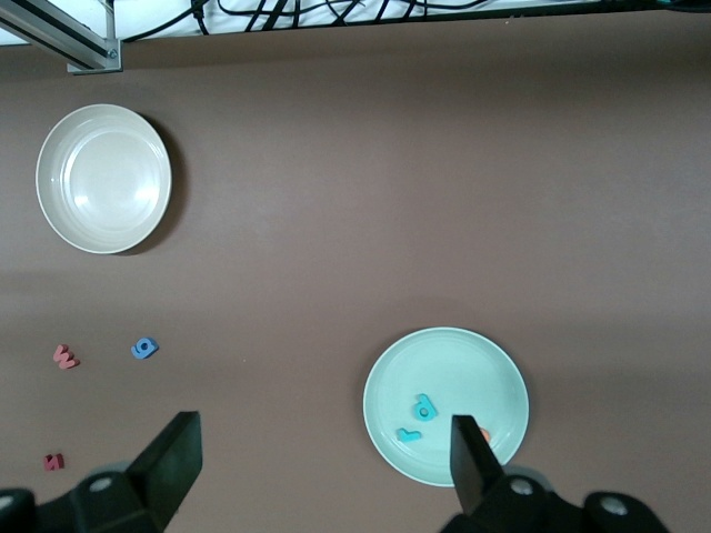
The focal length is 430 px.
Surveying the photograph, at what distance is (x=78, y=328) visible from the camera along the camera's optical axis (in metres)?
0.618

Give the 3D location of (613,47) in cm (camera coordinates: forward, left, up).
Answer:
(50.2, -30.1, 26.1)

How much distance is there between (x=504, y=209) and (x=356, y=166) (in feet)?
0.634

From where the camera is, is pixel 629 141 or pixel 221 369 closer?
pixel 629 141

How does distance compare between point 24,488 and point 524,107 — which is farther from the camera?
point 24,488

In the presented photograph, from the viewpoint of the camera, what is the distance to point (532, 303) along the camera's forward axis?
52.6 cm

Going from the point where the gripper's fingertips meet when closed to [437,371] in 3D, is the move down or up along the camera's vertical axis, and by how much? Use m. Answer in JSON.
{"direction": "down", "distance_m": 0.070}

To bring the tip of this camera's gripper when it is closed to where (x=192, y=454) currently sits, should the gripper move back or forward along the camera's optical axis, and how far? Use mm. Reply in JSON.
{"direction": "back", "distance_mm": 21}

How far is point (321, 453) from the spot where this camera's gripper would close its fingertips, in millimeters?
452

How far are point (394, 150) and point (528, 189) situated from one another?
17.0 cm

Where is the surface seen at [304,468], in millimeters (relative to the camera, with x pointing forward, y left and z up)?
(577, 72, -269)

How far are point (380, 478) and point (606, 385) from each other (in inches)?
12.02

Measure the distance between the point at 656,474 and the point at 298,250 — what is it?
0.517m

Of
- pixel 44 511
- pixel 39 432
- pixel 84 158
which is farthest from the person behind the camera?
pixel 39 432

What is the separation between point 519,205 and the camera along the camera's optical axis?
52.3 cm

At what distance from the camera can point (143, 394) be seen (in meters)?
0.608

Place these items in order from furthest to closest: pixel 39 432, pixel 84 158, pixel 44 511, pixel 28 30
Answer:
pixel 39 432, pixel 84 158, pixel 28 30, pixel 44 511

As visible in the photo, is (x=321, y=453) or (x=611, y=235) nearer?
(x=611, y=235)

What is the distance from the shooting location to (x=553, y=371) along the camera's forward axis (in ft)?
1.722

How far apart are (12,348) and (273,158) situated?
0.488 metres

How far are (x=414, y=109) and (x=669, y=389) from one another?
1.497 ft

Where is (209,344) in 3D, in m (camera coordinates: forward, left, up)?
(0.590, 0.205, -0.105)

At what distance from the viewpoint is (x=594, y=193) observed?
510 millimetres

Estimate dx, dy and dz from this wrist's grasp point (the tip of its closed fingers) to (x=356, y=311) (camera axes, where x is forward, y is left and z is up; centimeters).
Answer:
(39.4, -0.8, 0.4)

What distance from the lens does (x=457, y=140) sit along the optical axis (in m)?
0.531

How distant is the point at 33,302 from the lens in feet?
2.059

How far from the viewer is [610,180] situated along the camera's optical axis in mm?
507
